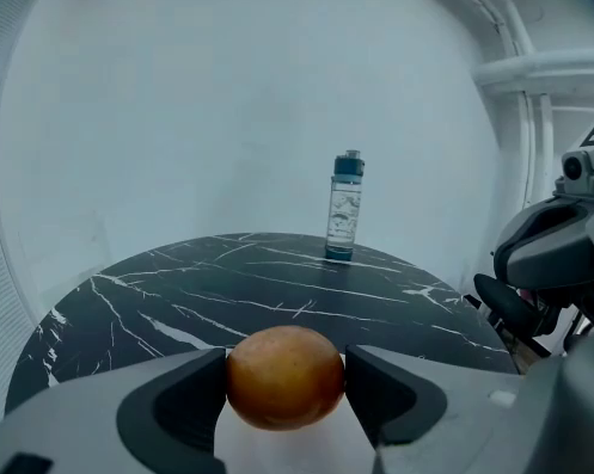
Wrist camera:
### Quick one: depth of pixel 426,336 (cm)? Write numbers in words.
twenty centimetres

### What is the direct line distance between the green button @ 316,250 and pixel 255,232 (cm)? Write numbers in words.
not found

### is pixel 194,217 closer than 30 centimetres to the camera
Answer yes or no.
no

